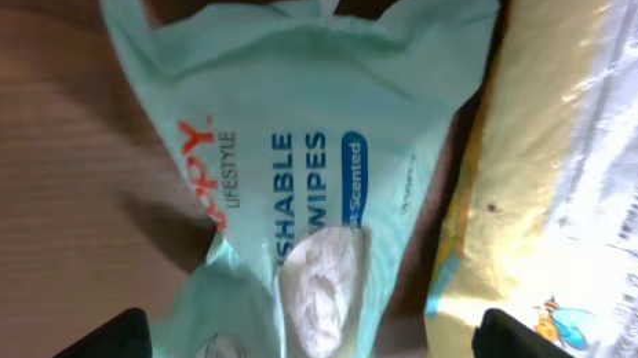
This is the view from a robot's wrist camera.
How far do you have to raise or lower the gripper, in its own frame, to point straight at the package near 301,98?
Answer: 5 cm up
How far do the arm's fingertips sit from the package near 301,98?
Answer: 5 cm
